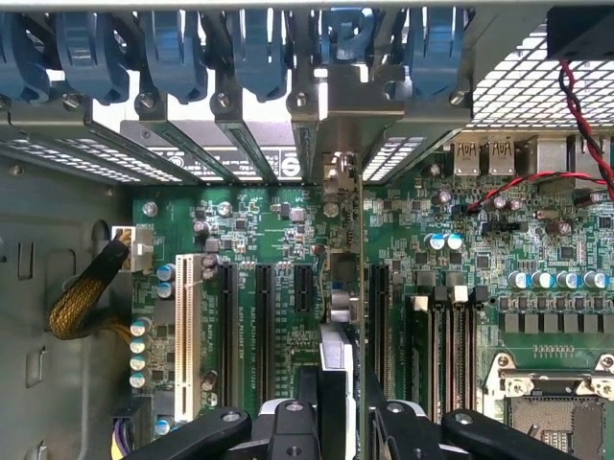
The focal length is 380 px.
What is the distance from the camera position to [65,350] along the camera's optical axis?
0.546 ft

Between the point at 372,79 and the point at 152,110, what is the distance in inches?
2.33

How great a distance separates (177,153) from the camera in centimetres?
14.5

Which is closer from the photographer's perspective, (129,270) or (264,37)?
(264,37)

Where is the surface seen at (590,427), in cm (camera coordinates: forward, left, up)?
(20.1, -15.3, -10.4)

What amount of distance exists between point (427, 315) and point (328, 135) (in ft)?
0.365

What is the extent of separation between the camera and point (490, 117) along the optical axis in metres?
0.157

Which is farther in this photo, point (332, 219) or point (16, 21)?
point (332, 219)

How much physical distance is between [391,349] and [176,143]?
0.499 feet

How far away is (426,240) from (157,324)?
6.10 inches

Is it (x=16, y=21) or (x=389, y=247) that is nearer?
(x=16, y=21)

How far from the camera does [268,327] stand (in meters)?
0.205

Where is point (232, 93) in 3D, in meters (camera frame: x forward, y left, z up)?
(0.098, 0.019, 0.037)

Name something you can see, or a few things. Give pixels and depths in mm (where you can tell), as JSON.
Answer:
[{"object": "gpu", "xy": [332, 359]}, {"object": "processor socket", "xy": [557, 411], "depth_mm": 201}]

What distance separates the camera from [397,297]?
0.207 m

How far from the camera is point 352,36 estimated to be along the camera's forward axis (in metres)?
0.090

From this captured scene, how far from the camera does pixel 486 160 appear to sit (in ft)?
0.633

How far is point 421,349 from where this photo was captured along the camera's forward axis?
18.9 centimetres
